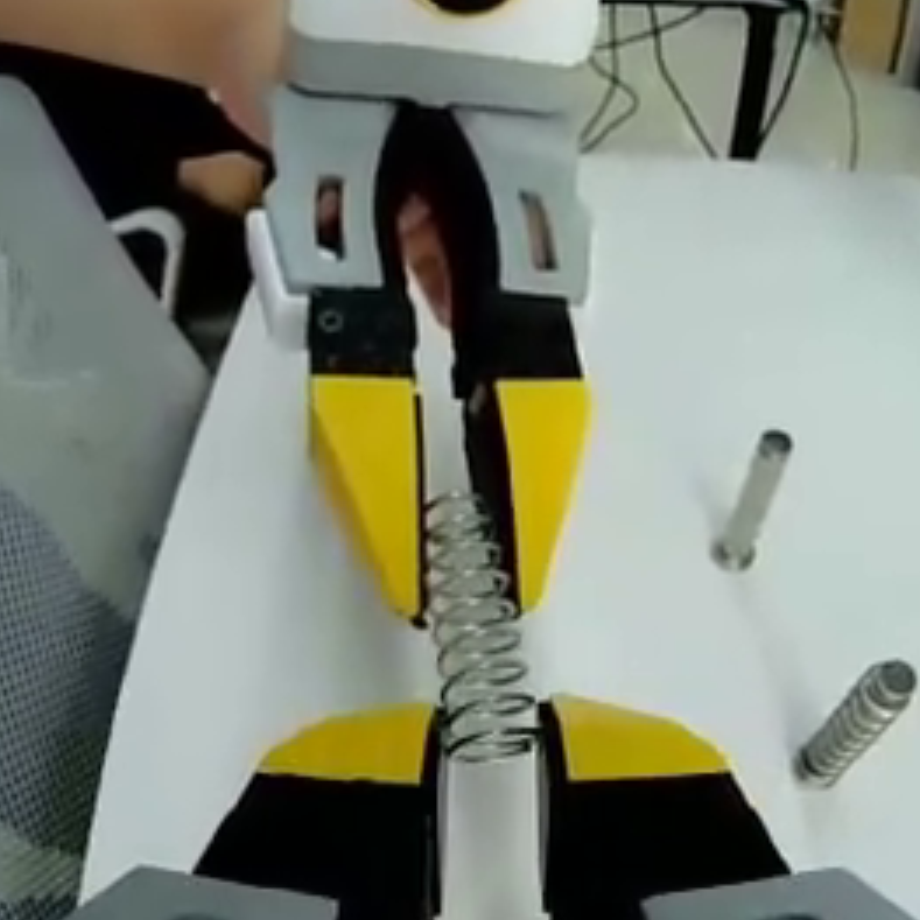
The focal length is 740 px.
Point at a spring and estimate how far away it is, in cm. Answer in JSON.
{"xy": [487, 711], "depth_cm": 12.0}
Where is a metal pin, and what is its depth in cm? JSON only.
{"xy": [883, 690], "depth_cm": 15.1}
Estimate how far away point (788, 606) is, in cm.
23.8
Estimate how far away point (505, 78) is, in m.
0.177
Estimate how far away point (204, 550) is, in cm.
26.0
